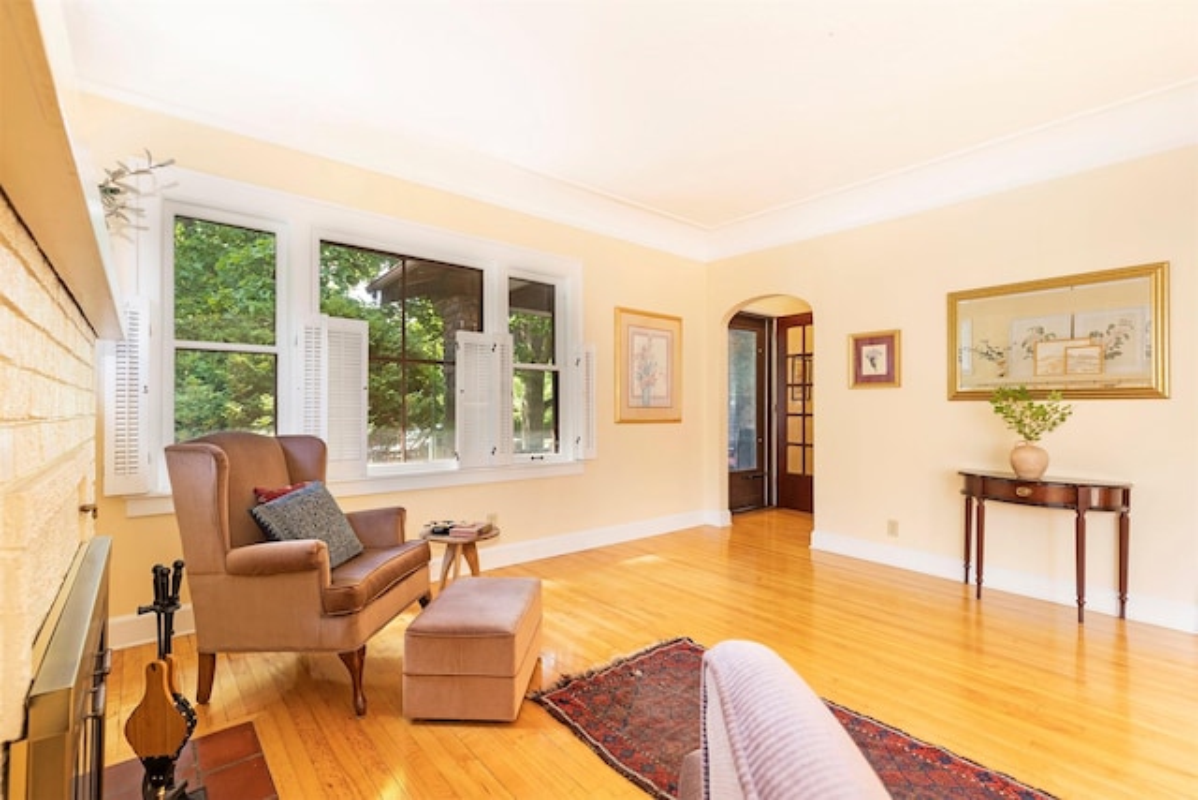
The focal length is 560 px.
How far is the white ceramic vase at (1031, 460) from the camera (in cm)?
328.1
